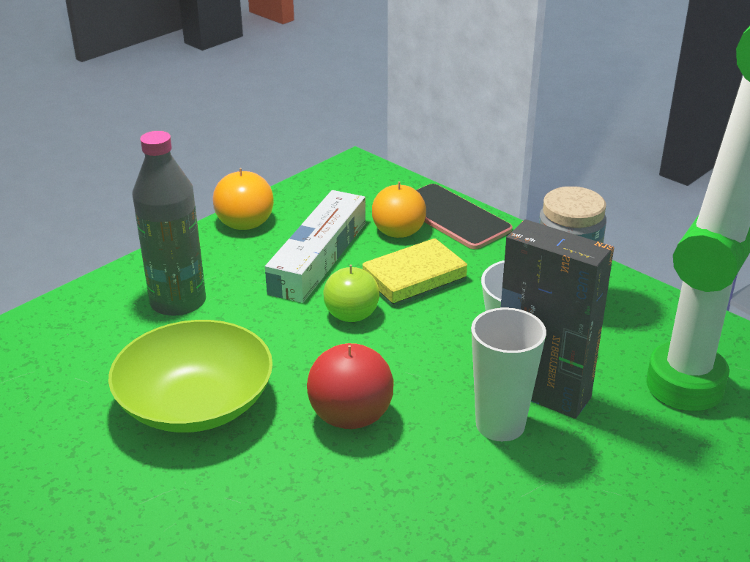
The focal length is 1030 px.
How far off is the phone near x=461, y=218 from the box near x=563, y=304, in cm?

Roughly 37.3 centimetres

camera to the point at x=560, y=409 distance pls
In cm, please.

Roughly 99.6 centimetres

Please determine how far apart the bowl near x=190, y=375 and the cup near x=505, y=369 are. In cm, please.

Roughly 33.1 centimetres

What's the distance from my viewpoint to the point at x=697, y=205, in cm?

Roughly 312.1 centimetres

